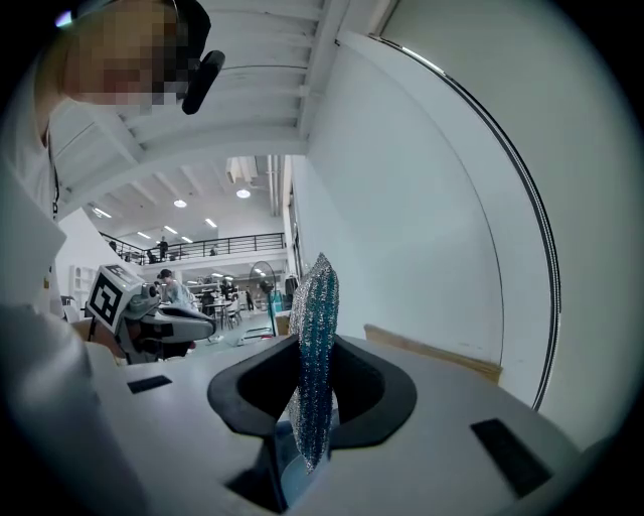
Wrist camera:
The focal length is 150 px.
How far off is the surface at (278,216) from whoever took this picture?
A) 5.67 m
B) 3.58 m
A
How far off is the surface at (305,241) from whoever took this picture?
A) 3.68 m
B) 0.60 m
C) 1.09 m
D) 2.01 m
D
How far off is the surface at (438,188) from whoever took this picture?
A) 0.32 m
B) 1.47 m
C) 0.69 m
A
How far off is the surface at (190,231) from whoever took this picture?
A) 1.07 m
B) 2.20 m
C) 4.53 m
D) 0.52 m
C
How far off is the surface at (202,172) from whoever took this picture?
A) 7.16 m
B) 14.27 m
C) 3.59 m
C
